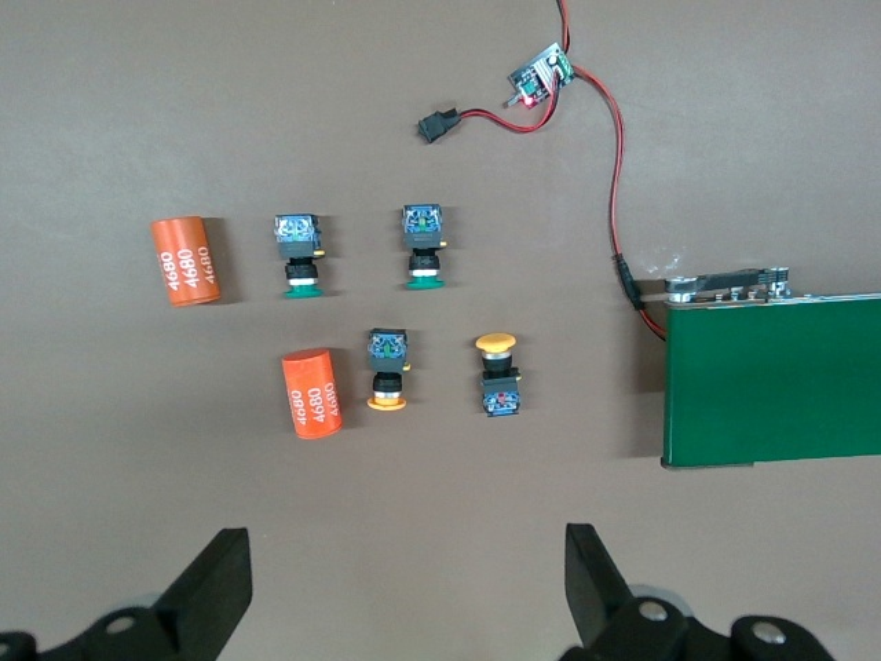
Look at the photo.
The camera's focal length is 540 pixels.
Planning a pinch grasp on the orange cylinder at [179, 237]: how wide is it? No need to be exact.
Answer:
4 centimetres.
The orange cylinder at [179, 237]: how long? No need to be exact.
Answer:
8 centimetres.
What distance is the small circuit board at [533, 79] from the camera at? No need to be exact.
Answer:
48 centimetres.
